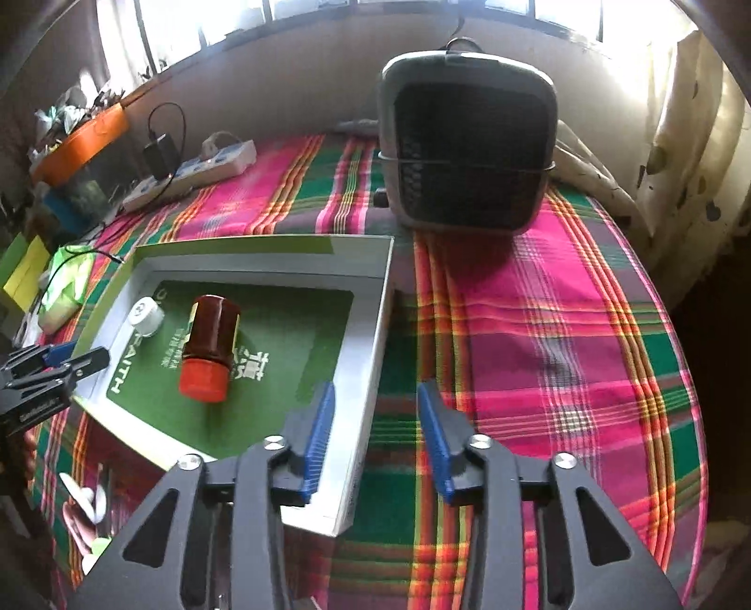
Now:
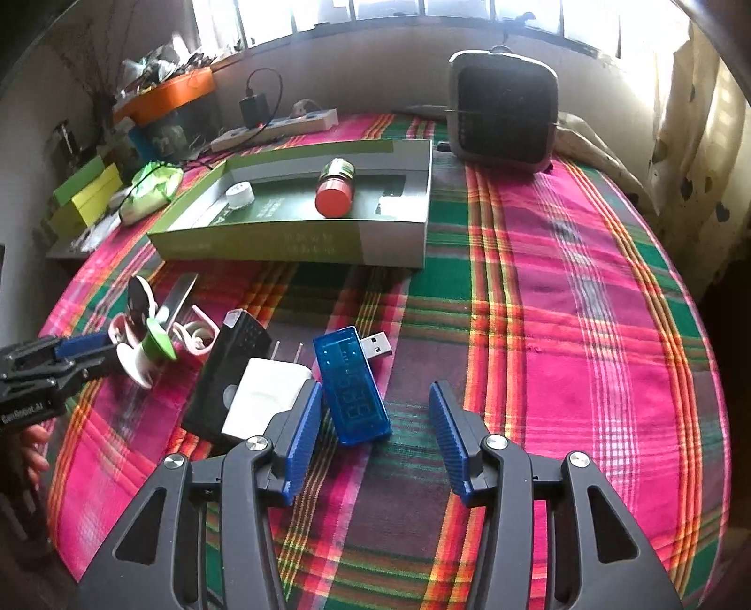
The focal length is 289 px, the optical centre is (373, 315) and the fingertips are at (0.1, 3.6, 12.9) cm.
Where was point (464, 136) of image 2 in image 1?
[412, 199]
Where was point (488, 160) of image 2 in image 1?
[448, 229]
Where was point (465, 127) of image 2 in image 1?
[412, 185]
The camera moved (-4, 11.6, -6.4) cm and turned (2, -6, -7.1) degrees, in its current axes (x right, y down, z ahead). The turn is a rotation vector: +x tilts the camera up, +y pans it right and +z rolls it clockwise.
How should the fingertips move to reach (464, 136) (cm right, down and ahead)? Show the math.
Match in image 1: (412, 199)
Lens distortion: too large to triangulate
Depth by eye: about 24.5 cm
Right of the camera: about 9.4 cm
Down from the camera: about -18.3 cm
From the fingertips = (right, down, depth) - fingertips = (9.4, -18.3, 24.5) - (0.1, 3.6, 12.9) = (9.3, -21.9, 11.6) cm
Would the fingertips close on that exact spot? no
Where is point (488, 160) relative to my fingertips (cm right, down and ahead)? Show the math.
Match in image 1: (448, 229)
Lens distortion: too large to triangulate
Depth by eye: about 25.6 cm
Right of the camera: about 12.1 cm
Down from the camera: about -16.3 cm
From the fingertips = (right, down, depth) - fingertips = (12.1, -16.3, 25.6) - (0.1, 3.6, 12.9) = (12.0, -19.9, 12.7) cm
Would the fingertips close on that exact spot? no
